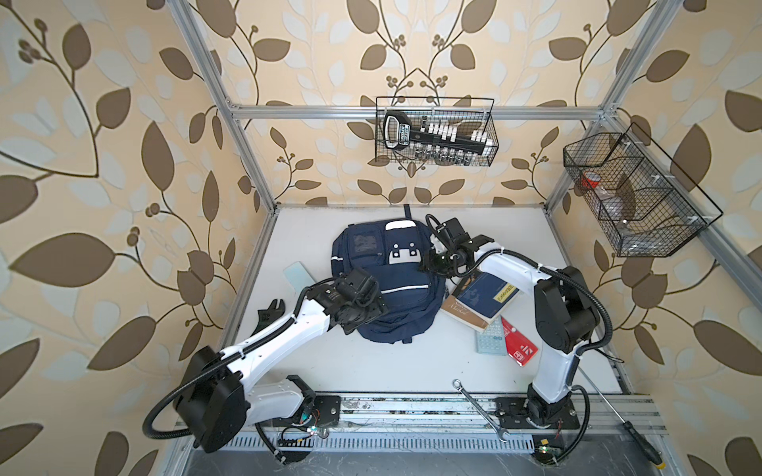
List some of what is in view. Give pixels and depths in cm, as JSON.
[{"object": "brown cover book", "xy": [454, 309], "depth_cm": 91.1}, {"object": "black handled screwdriver", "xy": [651, 452], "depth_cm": 68.2}, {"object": "black socket set holder", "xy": [438, 143], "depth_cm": 87.6}, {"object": "silver combination wrench", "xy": [457, 383], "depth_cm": 79.7}, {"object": "red object in basket", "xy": [590, 181], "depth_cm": 82.3}]
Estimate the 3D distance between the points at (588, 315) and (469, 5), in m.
0.77
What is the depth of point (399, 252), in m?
1.03
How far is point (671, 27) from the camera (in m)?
0.74
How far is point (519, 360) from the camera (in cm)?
82.3
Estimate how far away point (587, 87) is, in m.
0.89
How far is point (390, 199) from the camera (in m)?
1.25
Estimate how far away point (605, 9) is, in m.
0.74
